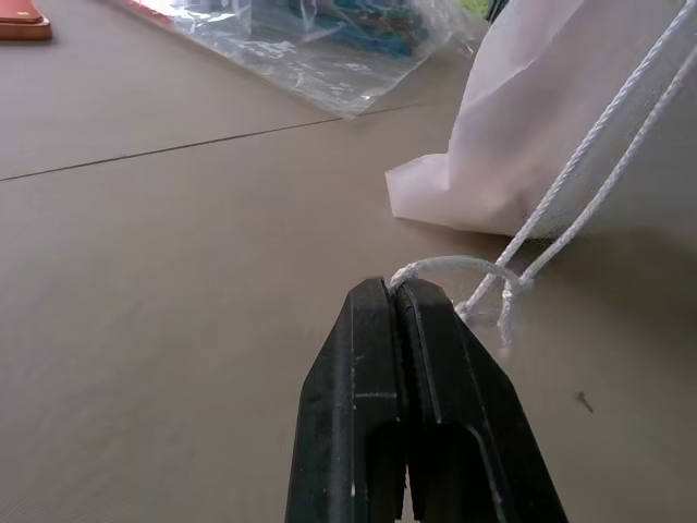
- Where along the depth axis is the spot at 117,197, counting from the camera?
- roughly 17.4 cm
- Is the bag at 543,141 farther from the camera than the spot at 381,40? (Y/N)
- N
